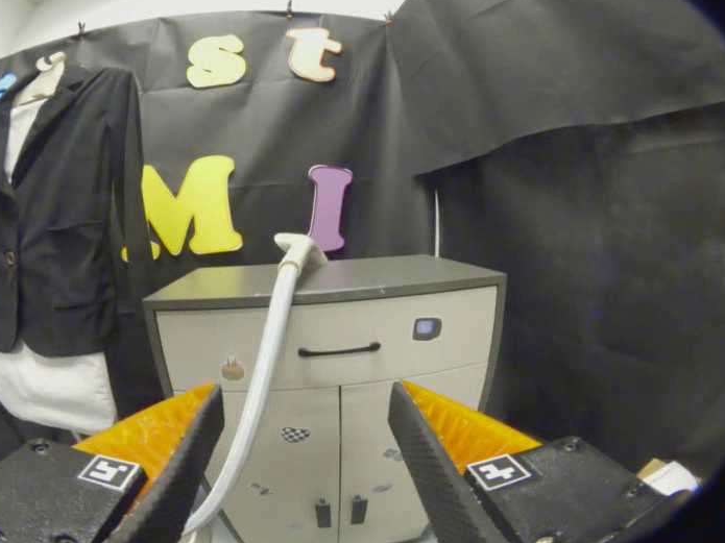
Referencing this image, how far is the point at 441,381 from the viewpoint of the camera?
1.629ft

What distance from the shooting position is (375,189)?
102.5cm

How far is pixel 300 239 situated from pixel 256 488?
0.55 meters

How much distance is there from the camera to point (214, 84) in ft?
2.61

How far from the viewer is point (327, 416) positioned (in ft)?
1.54

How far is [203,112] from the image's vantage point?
0.81 metres

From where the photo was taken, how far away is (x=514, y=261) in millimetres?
712

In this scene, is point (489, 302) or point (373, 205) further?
point (373, 205)

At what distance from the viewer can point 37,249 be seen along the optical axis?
1.131 ft

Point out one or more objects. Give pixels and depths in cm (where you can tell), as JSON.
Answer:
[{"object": "white label", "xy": [668, 476]}, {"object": "white shirt", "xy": [52, 388], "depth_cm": 34.5}, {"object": "dark blazer", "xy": [47, 211], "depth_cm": 35.2}, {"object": "grey cabinet", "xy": [329, 367], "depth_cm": 45.5}]

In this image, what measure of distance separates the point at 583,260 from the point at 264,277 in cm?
57.9

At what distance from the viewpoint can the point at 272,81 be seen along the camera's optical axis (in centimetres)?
86.1

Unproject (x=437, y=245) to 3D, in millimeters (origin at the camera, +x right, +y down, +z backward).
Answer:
(243, -93, -1061)

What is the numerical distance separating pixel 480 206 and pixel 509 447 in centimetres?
80.5

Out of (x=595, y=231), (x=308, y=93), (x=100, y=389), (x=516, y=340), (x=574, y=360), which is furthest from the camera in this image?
(x=308, y=93)

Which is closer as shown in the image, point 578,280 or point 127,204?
point 127,204

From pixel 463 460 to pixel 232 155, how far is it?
3.213 feet

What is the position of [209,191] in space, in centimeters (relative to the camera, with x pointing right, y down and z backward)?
(-42.1, -25.6, -84.1)
